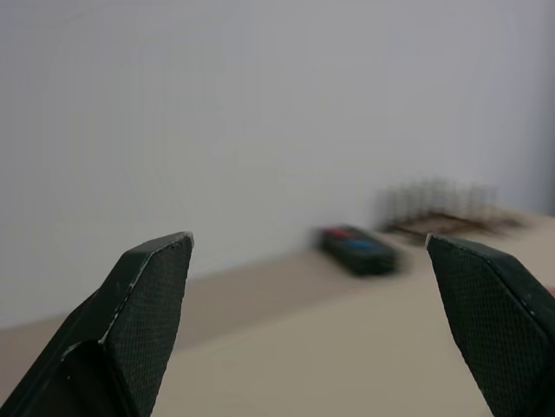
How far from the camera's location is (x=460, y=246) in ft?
0.278

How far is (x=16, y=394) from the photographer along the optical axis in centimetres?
5.1

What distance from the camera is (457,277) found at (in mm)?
86

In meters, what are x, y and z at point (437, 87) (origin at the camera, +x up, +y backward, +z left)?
(0.290, -0.796, -0.378)

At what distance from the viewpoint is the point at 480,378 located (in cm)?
7.6

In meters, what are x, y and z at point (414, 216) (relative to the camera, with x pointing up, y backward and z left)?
(-0.016, -0.807, -0.325)

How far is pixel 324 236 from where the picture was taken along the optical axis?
2.227 feet

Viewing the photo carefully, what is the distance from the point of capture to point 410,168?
816 mm

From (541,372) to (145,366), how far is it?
75 mm

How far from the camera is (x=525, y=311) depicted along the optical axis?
0.062 m

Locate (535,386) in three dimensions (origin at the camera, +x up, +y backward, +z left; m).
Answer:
(-0.032, -0.060, -0.047)

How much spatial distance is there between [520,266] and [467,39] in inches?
36.83

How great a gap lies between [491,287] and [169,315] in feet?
0.244

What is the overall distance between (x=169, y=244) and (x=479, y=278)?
0.243 feet

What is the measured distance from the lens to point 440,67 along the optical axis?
78.6 centimetres

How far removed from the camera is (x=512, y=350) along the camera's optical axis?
6.6 cm

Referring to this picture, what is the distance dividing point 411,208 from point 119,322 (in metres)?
0.862
